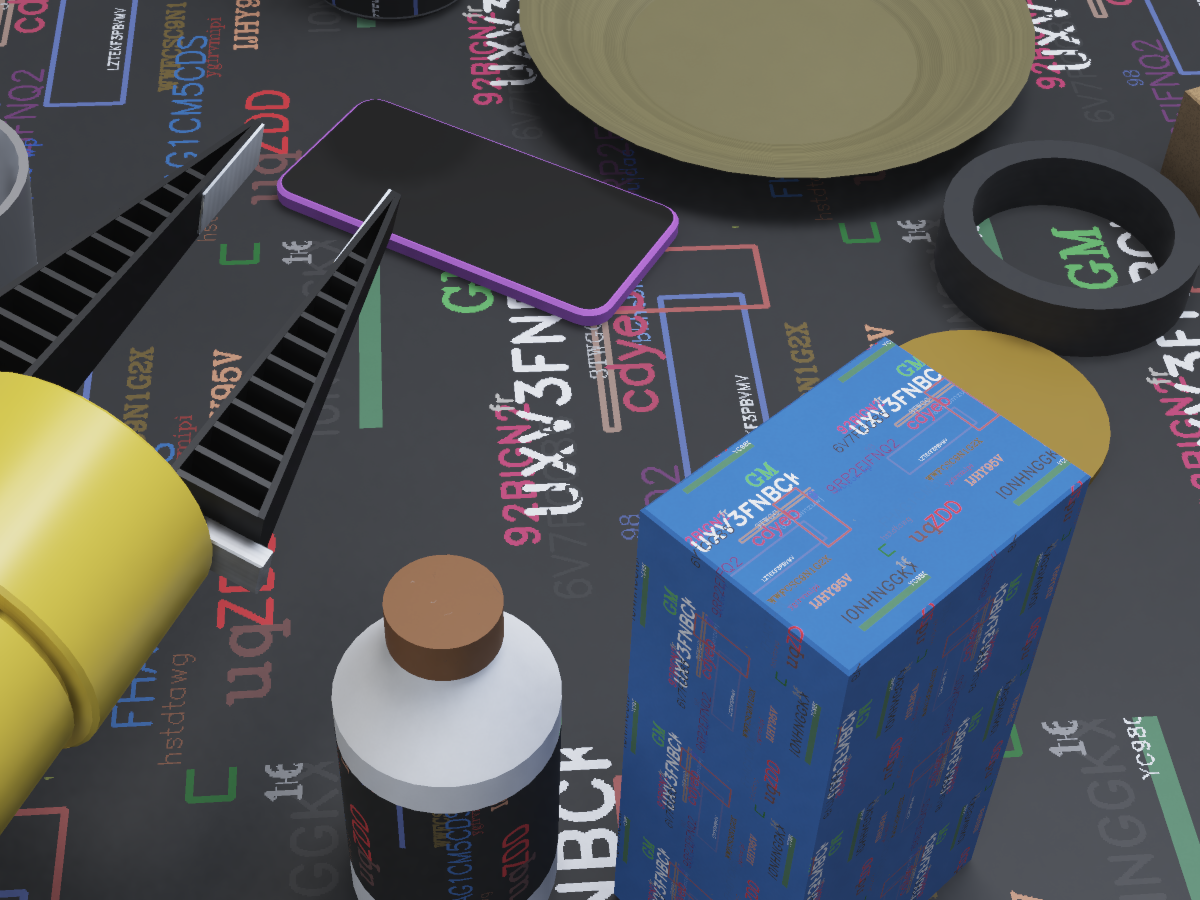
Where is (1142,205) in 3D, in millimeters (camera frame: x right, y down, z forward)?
(211, -95, 773)

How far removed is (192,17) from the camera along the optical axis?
865mm

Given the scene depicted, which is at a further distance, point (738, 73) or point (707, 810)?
point (738, 73)

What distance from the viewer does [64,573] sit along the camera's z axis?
1.436 feet

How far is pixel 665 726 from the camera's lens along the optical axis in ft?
1.63

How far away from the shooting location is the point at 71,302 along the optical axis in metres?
0.51

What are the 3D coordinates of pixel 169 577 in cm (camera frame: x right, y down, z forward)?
(-10.0, 3.0, 46.4)

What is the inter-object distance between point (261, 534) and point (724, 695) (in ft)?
0.39

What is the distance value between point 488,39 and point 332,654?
1.098 feet

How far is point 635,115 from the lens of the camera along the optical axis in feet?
2.65

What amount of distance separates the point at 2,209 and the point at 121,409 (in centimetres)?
11.1

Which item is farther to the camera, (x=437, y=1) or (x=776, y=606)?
(x=437, y=1)

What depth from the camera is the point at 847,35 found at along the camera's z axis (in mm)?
864

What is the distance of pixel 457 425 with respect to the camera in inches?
27.67

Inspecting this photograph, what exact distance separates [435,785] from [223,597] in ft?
0.56

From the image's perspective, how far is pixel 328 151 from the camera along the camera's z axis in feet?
2.60
